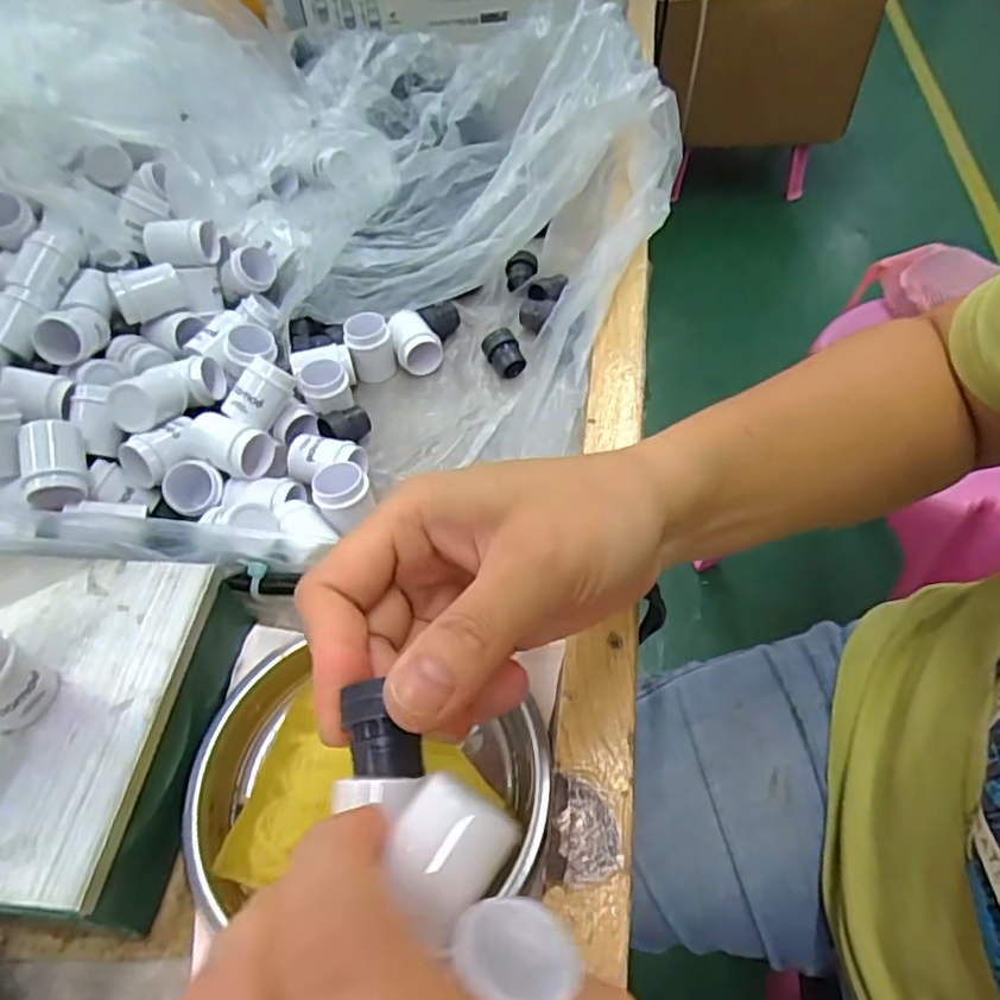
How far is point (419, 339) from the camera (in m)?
0.397
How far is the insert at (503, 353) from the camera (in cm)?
39.8
